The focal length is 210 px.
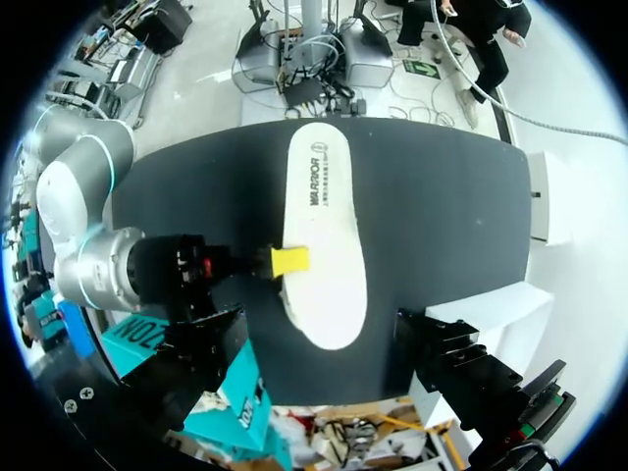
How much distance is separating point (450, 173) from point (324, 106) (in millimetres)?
816

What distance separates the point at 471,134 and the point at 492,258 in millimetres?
297

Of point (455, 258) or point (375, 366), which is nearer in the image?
point (455, 258)

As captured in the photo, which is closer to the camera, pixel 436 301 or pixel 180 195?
pixel 180 195

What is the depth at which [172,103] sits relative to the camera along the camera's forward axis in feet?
3.080

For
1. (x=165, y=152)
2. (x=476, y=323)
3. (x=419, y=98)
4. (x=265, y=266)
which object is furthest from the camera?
(x=419, y=98)

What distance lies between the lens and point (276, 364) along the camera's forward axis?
0.408m

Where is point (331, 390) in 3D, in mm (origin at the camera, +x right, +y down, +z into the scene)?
(29, 375, 423)

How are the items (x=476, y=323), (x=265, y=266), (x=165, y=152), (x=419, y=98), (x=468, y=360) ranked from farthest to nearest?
(x=419, y=98)
(x=165, y=152)
(x=476, y=323)
(x=265, y=266)
(x=468, y=360)

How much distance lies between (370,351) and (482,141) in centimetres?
55.6

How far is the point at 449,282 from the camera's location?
15.02 inches

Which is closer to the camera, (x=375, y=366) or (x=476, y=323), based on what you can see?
(x=476, y=323)

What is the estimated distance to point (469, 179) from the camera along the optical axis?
0.348 m

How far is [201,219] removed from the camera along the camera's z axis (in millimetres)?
359

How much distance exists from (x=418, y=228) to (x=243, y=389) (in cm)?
46.4

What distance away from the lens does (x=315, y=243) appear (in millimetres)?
200

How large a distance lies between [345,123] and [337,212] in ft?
0.754

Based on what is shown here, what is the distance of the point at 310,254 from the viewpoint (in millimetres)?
199

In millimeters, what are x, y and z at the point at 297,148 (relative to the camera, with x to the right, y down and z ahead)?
(-23, -96, 200)

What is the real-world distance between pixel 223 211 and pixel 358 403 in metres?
0.586

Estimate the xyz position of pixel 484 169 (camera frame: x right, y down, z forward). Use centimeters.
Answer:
(37.8, -16.5, 34.4)

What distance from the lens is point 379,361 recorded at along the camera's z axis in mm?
410

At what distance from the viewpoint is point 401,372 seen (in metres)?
0.418
